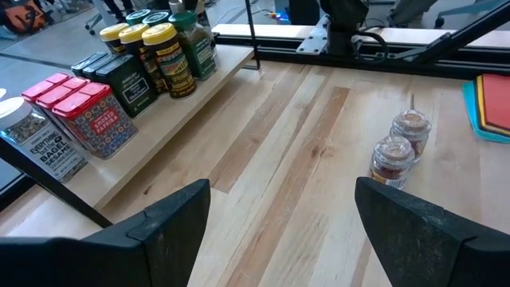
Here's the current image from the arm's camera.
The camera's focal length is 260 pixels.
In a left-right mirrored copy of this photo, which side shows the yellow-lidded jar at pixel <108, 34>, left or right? Right
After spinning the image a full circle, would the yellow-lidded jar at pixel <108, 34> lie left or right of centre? Left
